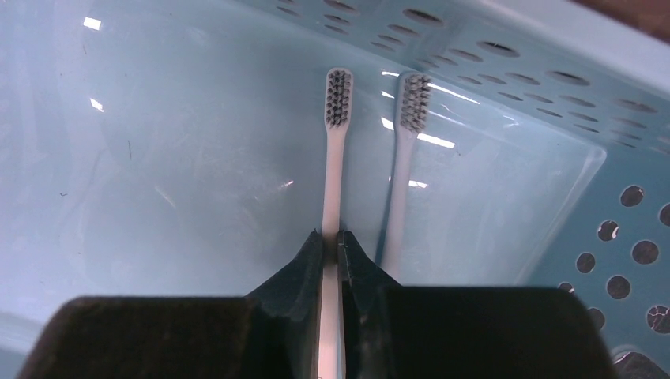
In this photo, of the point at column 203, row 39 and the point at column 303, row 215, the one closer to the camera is the point at column 203, row 39.
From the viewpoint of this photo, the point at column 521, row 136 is 0.135 m away.
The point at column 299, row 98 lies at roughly 0.129 m from the camera.
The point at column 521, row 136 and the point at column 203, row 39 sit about 0.126 m from each other.
